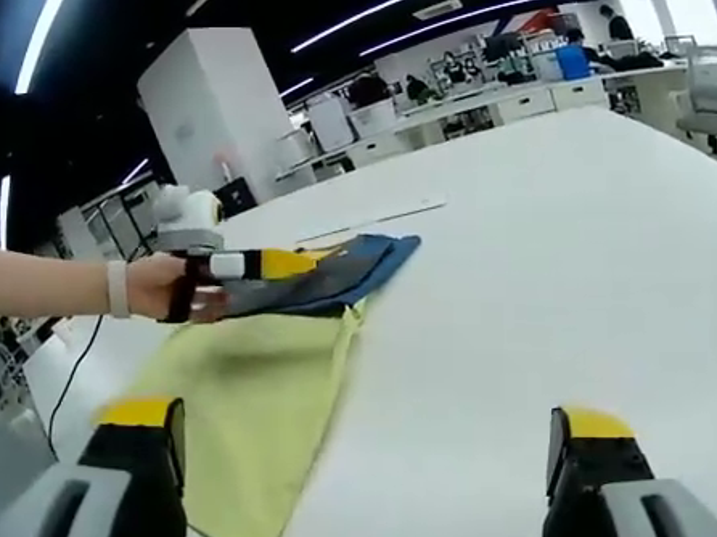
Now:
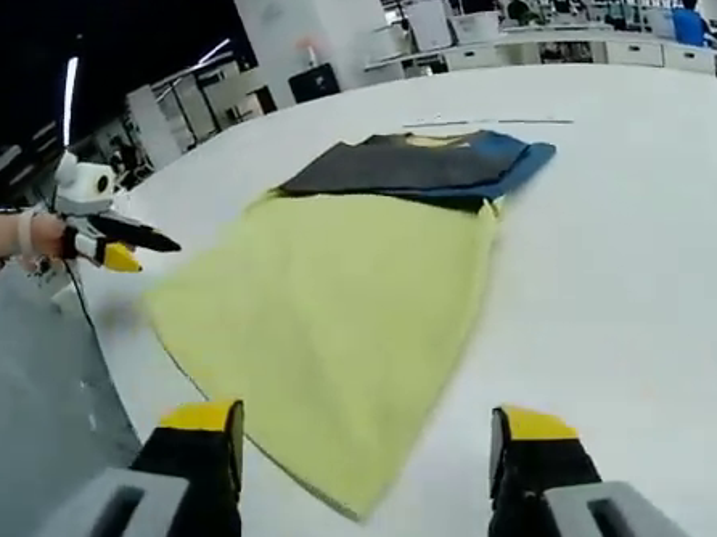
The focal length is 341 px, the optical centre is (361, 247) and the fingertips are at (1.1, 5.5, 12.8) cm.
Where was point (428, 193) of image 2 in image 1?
[306, 307]
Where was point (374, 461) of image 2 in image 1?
[265, 522]
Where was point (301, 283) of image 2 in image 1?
[210, 396]
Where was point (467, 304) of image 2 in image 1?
[330, 397]
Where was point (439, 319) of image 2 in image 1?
[309, 412]
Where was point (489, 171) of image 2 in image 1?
[357, 275]
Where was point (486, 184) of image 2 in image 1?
[351, 289]
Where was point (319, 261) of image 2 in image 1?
[222, 377]
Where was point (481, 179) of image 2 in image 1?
[348, 285]
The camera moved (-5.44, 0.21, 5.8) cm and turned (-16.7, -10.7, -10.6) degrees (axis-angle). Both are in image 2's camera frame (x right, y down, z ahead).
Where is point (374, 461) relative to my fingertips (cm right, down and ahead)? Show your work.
Match in image 1: (265, 522)
Lens distortion: too large to triangulate
Estimated depth ≈ 13.4 cm
Right of the camera ≈ 0.6 cm
Down from the camera ≈ 9.8 cm
Offset = (right, down, depth) − fingertips = (0.6, 9.8, 13.4) − (1.1, 5.5, 12.8) = (-0.5, 4.3, 0.6) cm
If I closed now, would that point be between the fingertips? no
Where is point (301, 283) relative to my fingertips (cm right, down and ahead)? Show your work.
Match in image 1: (210, 396)
Lens distortion: too large to triangulate
Estimated depth ≈ 26.6 cm
Right of the camera = (x − centre x) × depth / focal length = (301 − 361) × 26.6 / 341 = -4.7 cm
Down from the camera = (y − centre y) × depth / focal length = (283 − 247) × 26.6 / 341 = 2.8 cm
Offset = (right, down, depth) − fingertips = (-4.7, 2.8, 26.6) − (1.1, 5.5, 12.8) = (-5.8, -2.7, 13.8) cm
If I closed now, would that point be between the fingertips? no
